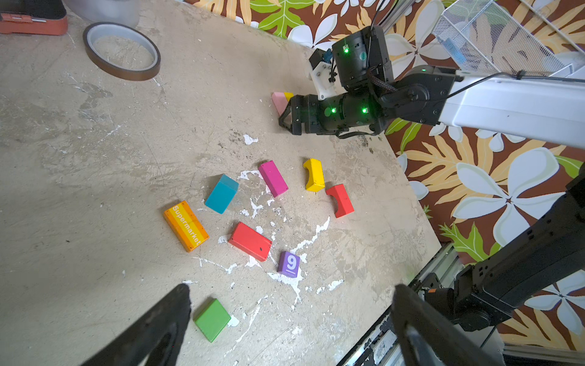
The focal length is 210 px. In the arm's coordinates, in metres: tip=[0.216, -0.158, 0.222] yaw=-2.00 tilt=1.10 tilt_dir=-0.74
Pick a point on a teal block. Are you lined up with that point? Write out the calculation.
Teal block: at (224, 192)
Spot straight below the gripper: (196, 310)
Error right in the image ≈ 0.003 m
Error up in the image ≈ 0.139 m
Image right, in the arm's axes = (cos(yaw), sin(yaw)) = (cos(-2.00), sin(-2.00)) = (-0.416, -0.909)
Image up, in the arm's axes = (-sin(yaw), cos(yaw)) = (0.909, -0.416)
Move = error right * image right + error up * image up = 0.003 * (-0.416, -0.909) + 0.139 * (0.909, -0.416) = (0.125, -0.061) m
New position = tip + move = (0.216, -0.158) + (0.125, -0.061) = (0.341, -0.219) m
Length of the move = sqrt(0.125^2 + (-0.061)^2) = 0.139 m
Lined up (within 0.02 m)? 0.139 >= 0.02, so no
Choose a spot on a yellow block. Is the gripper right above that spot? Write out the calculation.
Yellow block: at (189, 231)
Spot straight below the gripper: (196, 310)
Error right in the image ≈ -0.030 m
Error up in the image ≈ 0.080 m
Image right, in the arm's axes = (cos(yaw), sin(yaw)) = (cos(-2.00), sin(-2.00)) = (-0.416, -0.909)
Image up, in the arm's axes = (-sin(yaw), cos(yaw)) = (0.909, -0.416)
Move = error right * image right + error up * image up = -0.030 * (-0.416, -0.909) + 0.080 * (0.909, -0.416) = (0.085, -0.006) m
New position = tip + move = (0.216, -0.158) + (0.085, -0.006) = (0.301, -0.164) m
Length of the move = sqrt(0.085^2 + (-0.006)^2) = 0.085 m
Lined up (within 0.02 m)? 0.085 >= 0.02, so no
